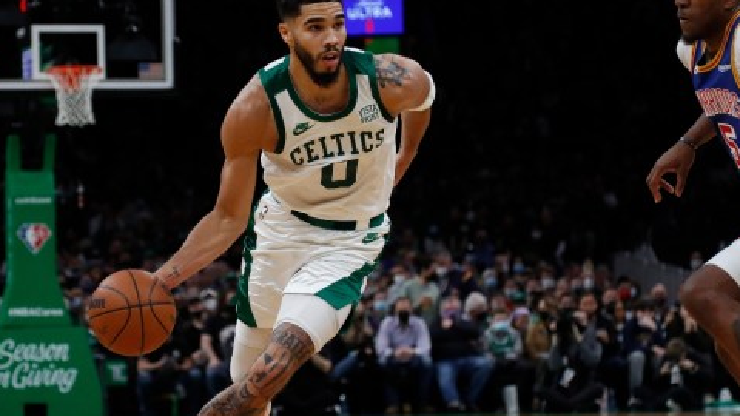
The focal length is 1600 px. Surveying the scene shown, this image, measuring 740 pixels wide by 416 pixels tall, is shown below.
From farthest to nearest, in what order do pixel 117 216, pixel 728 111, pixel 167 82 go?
pixel 117 216 → pixel 167 82 → pixel 728 111

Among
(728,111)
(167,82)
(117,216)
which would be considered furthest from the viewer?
(117,216)

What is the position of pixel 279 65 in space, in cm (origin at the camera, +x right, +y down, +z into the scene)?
(-39, -61, 689)

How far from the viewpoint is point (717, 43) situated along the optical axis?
6.37 m

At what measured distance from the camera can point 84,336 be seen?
1589cm

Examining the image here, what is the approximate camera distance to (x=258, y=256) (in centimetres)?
707

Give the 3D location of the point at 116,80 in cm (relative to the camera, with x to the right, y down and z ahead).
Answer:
(-239, -120, 1518)

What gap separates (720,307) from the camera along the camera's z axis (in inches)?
236

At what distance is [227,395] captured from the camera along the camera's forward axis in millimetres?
6582

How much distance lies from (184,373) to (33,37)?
4071 millimetres

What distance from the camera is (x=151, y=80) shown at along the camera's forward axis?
50.2 ft

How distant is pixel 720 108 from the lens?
6443 millimetres

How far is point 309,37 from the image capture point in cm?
673

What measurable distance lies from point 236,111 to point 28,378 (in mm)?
9723

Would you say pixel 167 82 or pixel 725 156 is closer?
pixel 167 82

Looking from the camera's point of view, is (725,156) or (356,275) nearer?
(356,275)

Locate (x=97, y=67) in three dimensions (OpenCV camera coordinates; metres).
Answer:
(-2.59, -1.34, 15.29)

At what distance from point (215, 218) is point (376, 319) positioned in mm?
11206

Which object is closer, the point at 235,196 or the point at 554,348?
the point at 235,196

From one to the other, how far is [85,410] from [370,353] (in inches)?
125

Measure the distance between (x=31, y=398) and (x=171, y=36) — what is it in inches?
151

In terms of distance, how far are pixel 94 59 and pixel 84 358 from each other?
117 inches

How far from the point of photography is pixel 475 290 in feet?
62.3
